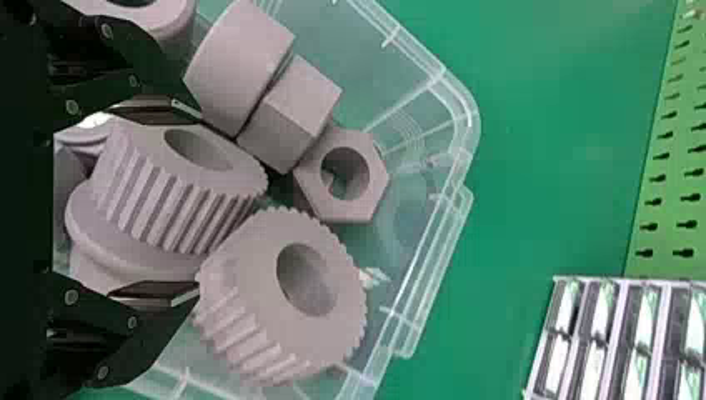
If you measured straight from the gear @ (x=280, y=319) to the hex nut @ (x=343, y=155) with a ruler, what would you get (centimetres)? Approximately 19.1 cm.
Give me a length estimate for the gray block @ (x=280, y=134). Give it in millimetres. around 84 mm
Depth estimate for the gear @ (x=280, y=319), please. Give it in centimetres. Approximately 19.8 cm.
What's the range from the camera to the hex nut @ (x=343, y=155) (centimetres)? About 35.2 cm from the camera.
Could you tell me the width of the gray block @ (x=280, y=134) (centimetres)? It measures about 4.7 cm.
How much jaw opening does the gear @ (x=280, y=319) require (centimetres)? Around 10.5 cm across.
